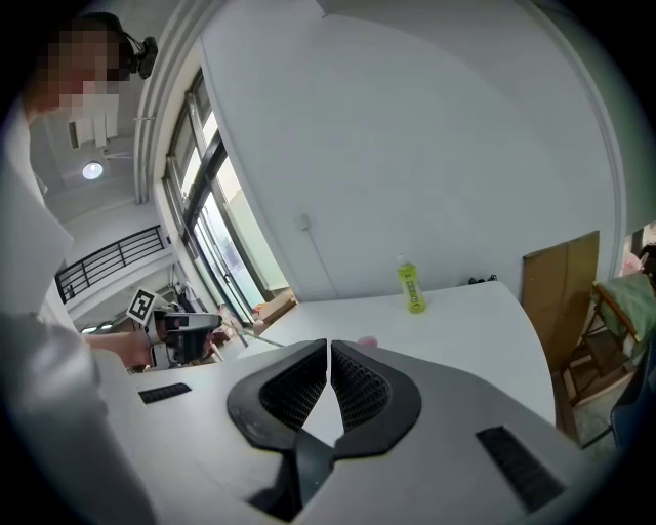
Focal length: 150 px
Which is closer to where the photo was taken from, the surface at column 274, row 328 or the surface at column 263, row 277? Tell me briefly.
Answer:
The surface at column 274, row 328 is closer to the camera.
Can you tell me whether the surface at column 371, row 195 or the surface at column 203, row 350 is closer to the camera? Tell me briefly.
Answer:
The closer one is the surface at column 203, row 350.
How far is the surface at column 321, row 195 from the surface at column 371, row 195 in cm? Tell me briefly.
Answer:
About 26.3 cm.
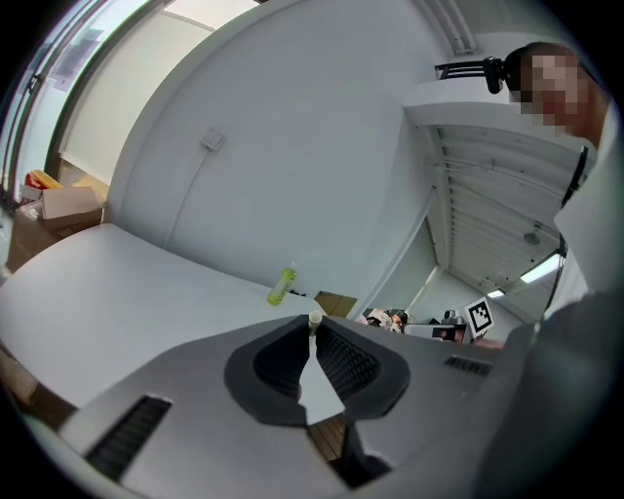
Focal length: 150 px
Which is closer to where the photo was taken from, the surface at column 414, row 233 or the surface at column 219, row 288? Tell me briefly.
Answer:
The surface at column 219, row 288 is closer to the camera.
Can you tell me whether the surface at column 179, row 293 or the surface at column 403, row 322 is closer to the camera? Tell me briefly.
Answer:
The closer one is the surface at column 179, row 293.
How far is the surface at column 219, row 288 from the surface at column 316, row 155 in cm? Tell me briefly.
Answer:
About 76.8 cm.
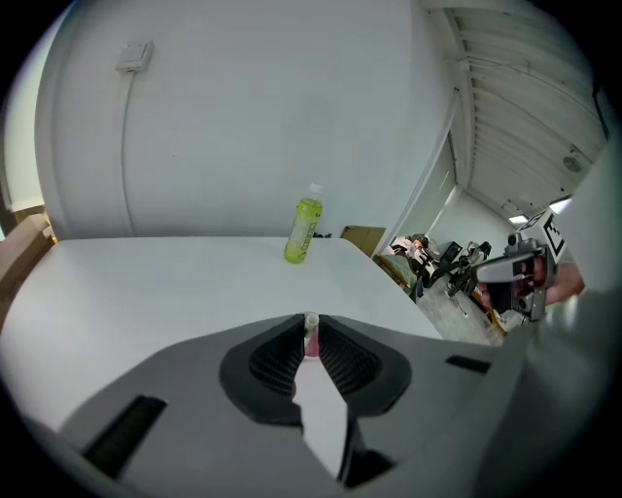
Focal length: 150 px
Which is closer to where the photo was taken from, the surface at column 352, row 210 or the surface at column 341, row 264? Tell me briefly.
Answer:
The surface at column 341, row 264 is closer to the camera.
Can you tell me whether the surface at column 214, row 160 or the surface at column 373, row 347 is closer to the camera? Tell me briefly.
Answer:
The closer one is the surface at column 373, row 347.
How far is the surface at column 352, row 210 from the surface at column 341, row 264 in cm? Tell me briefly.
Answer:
About 49.8 cm.
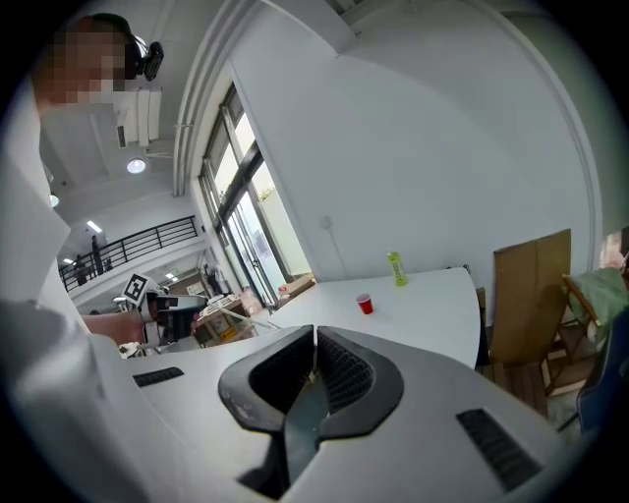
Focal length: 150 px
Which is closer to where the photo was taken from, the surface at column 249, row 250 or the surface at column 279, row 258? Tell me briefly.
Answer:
The surface at column 279, row 258 is closer to the camera.
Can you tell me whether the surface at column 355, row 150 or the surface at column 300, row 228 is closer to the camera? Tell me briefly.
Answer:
The closer one is the surface at column 355, row 150.
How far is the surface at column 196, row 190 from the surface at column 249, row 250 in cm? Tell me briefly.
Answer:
About 301.5 cm.
